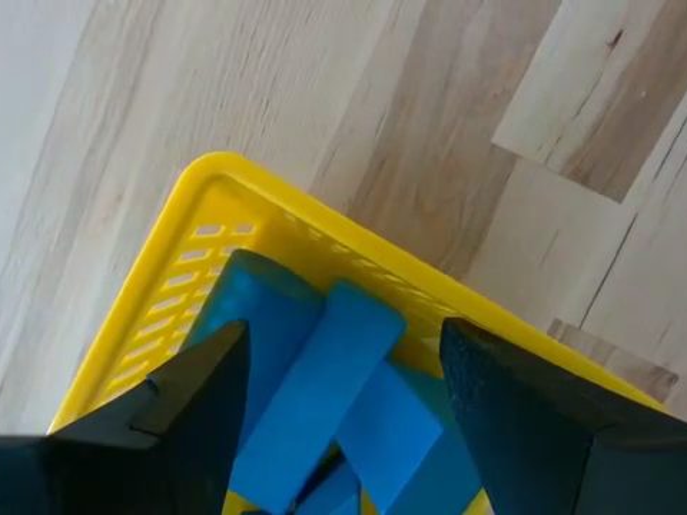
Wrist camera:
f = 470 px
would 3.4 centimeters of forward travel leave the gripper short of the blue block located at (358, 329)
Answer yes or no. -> no
